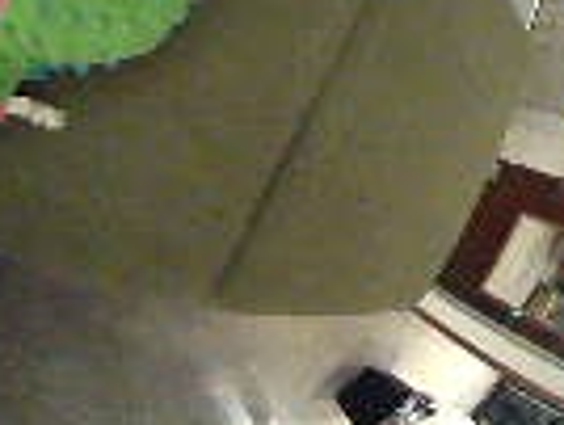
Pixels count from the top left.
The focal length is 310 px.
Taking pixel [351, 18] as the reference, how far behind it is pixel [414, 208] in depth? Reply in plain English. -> Close to 0.240 m.
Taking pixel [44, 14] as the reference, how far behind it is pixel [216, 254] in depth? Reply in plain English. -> Close to 0.252 m.
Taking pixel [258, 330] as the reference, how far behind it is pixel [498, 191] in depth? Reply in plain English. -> Close to 0.197 m.
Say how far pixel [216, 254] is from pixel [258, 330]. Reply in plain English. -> It's about 1.009 m.
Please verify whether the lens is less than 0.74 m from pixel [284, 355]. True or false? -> False.
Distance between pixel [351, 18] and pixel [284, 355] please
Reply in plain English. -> approx 1.447 m
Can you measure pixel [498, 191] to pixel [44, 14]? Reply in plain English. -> approx 1.898 m
